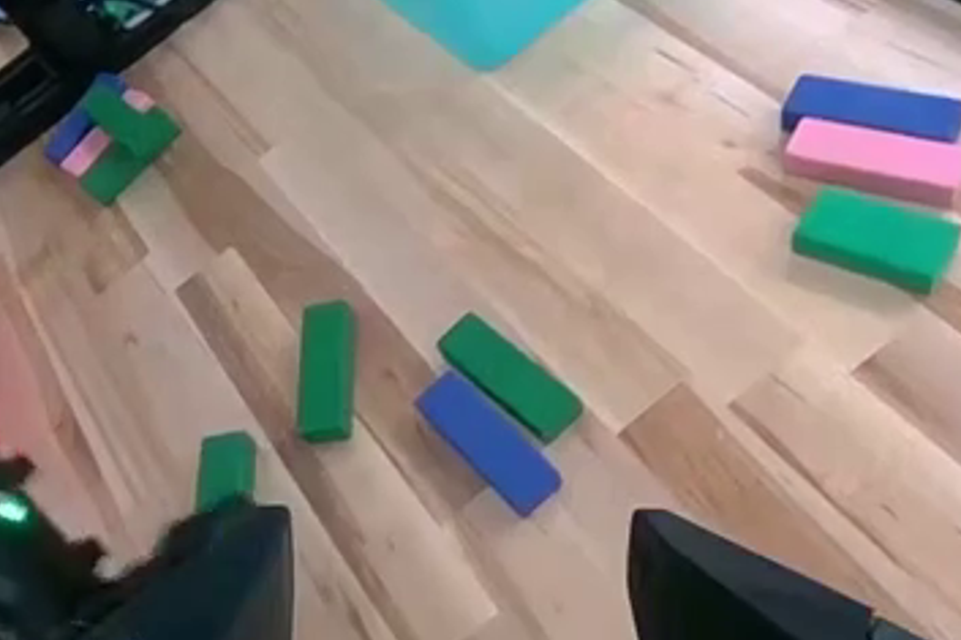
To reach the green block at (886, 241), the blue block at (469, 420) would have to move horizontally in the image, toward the right.
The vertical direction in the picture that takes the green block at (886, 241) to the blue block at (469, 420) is down.
